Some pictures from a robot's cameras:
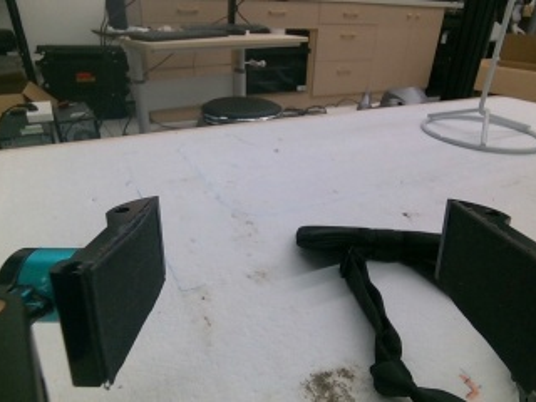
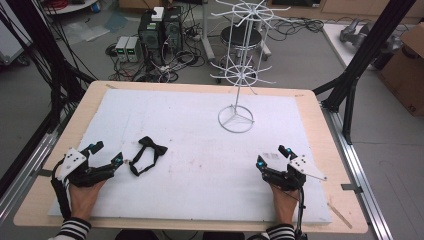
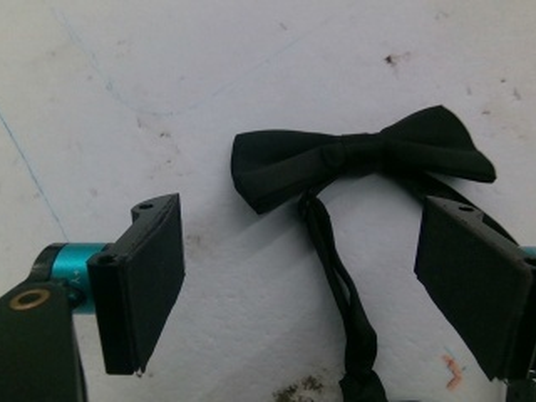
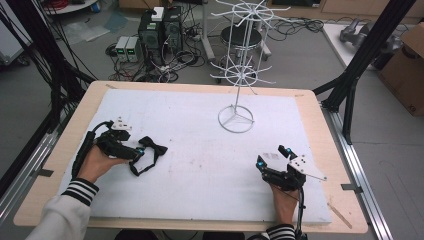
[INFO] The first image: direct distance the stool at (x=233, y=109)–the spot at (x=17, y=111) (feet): 2.7
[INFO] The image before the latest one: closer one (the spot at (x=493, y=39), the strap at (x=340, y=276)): strap at (x=340, y=276)
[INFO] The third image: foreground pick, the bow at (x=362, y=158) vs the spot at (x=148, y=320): spot at (x=148, y=320)
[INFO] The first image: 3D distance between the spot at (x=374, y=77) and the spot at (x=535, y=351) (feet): 11.2
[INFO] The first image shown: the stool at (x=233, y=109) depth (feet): 4.4
